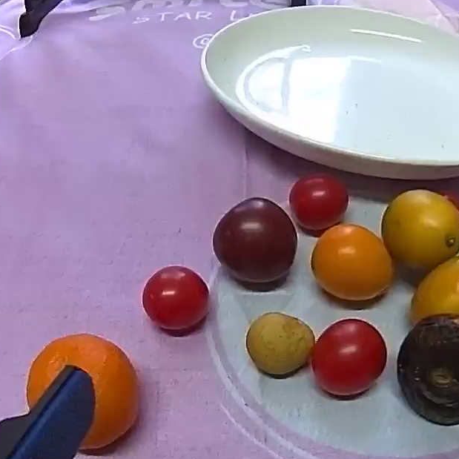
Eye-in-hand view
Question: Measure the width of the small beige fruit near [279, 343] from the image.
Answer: 1.0 in

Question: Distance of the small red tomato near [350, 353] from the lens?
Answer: 6.7 in

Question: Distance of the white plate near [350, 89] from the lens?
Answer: 13.3 in

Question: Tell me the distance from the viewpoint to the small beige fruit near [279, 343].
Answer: 6.9 in

